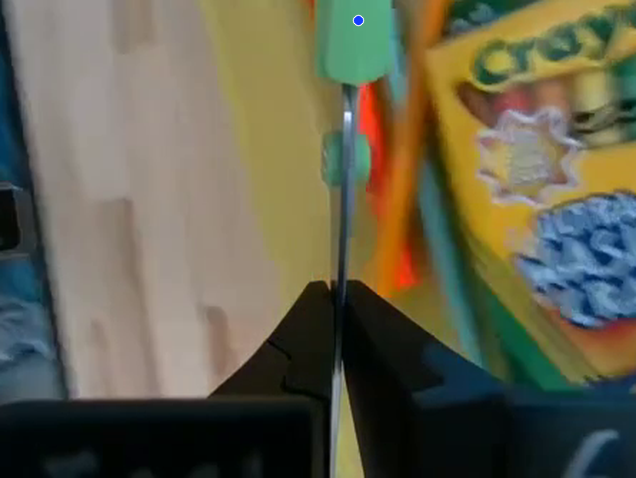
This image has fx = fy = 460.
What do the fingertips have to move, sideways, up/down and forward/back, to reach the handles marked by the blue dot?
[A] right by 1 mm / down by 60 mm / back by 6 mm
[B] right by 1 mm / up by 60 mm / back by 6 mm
B

